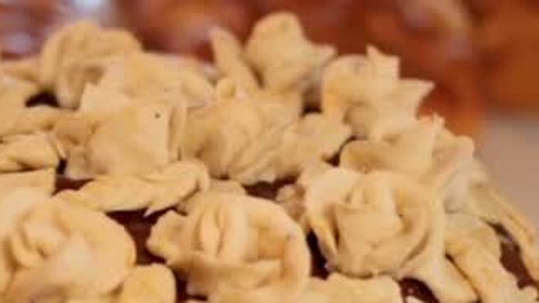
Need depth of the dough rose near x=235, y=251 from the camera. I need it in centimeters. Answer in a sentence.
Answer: Its depth is about 74.0 centimeters.
